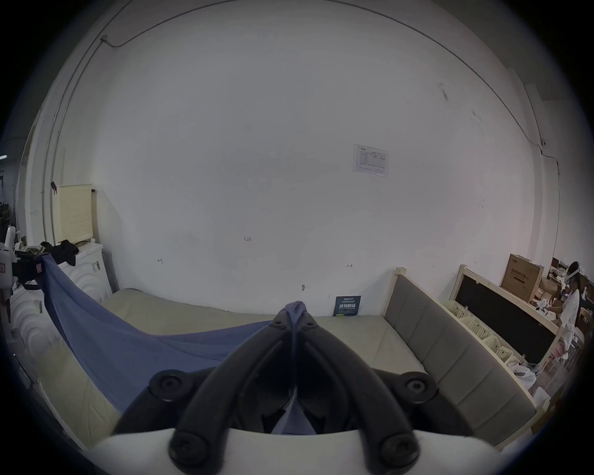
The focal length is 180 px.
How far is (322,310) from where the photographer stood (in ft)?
3.555

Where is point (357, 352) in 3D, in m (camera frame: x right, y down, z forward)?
(0.298, 0.565, 0.717)

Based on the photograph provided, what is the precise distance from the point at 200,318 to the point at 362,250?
1047 millimetres

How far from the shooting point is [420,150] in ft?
2.897

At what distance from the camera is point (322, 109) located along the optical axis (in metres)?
0.809

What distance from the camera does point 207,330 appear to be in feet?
2.564

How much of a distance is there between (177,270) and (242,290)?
45.8 cm

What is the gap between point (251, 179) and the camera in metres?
0.882

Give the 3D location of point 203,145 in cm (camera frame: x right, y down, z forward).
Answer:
(-53.2, -52.1, 81.6)

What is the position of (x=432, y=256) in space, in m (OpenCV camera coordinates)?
(1.020, 0.140, 1.062)

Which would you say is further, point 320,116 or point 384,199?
point 384,199

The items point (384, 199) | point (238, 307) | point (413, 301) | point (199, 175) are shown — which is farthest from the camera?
point (238, 307)

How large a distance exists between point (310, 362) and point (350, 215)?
0.949 m

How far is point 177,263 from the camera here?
3.128ft

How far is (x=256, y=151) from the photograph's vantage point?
84.9 cm

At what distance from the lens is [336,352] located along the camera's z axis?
6.4 cm

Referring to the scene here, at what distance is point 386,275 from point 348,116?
1021 mm

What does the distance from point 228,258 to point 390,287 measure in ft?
3.409

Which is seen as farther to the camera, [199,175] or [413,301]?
[199,175]

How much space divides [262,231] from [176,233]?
0.548m

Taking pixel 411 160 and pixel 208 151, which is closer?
pixel 208 151

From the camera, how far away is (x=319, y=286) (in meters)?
1.042

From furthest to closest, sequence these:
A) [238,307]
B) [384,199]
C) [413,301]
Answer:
[238,307], [384,199], [413,301]
